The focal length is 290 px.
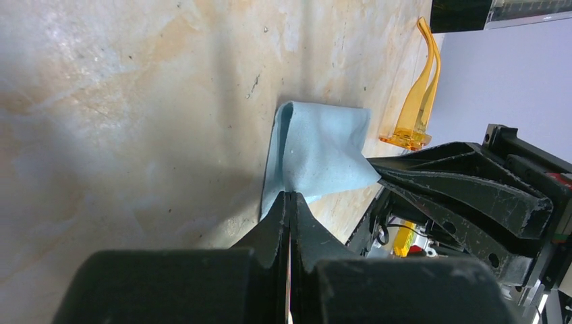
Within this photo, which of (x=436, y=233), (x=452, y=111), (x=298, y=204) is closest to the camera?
(x=298, y=204)

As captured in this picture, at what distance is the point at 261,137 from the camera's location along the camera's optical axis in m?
0.13

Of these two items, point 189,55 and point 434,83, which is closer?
point 189,55

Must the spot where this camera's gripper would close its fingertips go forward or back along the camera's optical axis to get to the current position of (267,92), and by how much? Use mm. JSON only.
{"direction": "back", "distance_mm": 24}

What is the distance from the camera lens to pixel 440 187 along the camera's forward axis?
19.0 cm

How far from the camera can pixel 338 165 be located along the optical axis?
17.9cm

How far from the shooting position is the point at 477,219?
175mm

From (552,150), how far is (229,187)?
2.458 ft

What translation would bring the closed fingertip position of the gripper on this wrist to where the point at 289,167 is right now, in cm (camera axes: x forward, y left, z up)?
(0.4, 0.1, 1.6)

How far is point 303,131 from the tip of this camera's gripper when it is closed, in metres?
0.04

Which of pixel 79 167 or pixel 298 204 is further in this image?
pixel 298 204

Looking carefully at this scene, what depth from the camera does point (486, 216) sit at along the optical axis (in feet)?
0.57

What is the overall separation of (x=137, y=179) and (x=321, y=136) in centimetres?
10.8

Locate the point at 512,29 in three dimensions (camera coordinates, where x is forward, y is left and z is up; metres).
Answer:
(0.549, -0.423, 0.253)

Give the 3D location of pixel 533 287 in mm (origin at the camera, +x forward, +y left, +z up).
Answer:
(160, -134, -70)

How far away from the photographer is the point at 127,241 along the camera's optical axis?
86 millimetres

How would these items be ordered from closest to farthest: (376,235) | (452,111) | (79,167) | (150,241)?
(79,167)
(150,241)
(376,235)
(452,111)

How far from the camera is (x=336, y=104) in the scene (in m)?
0.20

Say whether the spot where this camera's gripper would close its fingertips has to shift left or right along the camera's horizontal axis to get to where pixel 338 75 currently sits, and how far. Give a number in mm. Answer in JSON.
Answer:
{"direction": "right", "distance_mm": 30}

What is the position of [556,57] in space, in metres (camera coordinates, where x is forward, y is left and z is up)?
(0.535, -0.492, 0.194)

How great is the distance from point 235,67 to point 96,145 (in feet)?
0.17

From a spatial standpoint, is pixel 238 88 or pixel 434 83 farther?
pixel 434 83

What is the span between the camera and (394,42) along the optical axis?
0.897 feet

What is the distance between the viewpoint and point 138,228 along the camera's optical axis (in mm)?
89

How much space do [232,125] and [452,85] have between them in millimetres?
680

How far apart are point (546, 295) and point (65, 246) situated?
0.743 ft

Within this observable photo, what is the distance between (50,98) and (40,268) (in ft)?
0.13
